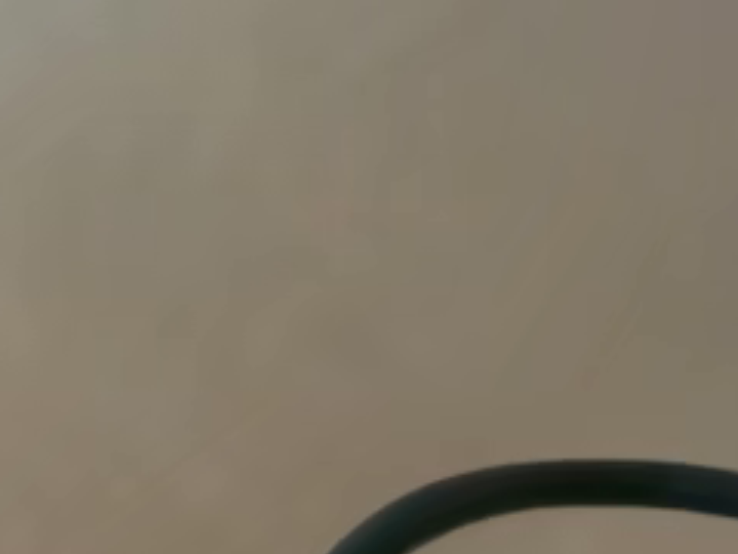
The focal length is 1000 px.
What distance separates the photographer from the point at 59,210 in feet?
1.515

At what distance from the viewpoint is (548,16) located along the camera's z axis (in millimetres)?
395

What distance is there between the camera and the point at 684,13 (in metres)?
0.391

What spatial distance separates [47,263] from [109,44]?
121 mm

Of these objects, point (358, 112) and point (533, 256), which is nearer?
point (358, 112)

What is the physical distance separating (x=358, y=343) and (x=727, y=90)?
19.7cm

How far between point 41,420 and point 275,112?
0.234 m

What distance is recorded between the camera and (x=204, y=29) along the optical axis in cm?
40.8

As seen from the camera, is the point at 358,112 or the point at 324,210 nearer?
the point at 358,112

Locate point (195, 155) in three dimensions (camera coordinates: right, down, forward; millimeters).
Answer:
(-78, -53, 441)

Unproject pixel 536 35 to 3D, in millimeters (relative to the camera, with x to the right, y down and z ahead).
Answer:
(63, -92, 400)

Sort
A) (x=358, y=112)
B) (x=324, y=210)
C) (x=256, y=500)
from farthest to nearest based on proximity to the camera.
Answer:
1. (x=256, y=500)
2. (x=324, y=210)
3. (x=358, y=112)

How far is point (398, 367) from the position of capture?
1.633 feet

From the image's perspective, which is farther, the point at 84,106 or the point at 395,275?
the point at 395,275

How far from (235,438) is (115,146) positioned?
178 millimetres

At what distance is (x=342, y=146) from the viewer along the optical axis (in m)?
0.432

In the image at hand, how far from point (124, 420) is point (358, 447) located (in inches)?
5.04

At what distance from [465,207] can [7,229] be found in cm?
21.7

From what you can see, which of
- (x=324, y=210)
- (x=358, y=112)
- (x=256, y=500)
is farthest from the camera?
(x=256, y=500)

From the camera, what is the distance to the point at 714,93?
0.407 metres

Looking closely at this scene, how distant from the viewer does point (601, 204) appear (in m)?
0.438

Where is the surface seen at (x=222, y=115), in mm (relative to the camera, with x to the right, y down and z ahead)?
(-63, -68, 428)

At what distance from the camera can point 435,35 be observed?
0.403m
